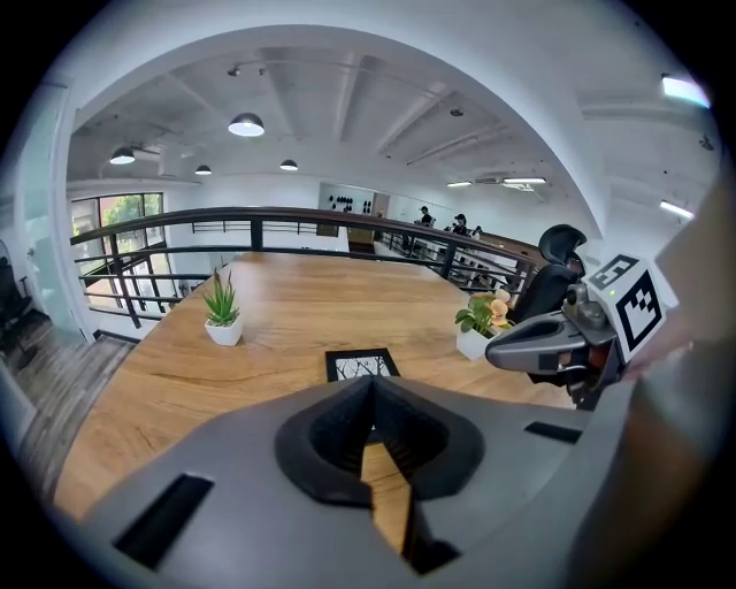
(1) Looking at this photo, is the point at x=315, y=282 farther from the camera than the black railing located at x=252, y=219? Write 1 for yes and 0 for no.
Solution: 0
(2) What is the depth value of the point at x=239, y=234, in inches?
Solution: 176.7 inches
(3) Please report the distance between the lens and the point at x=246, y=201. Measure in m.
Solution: 4.377 metres
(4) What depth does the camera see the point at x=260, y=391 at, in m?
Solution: 0.195 metres
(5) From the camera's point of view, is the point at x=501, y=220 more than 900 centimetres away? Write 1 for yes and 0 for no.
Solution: 0
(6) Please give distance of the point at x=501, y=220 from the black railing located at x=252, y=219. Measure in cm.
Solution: 596.9 centimetres
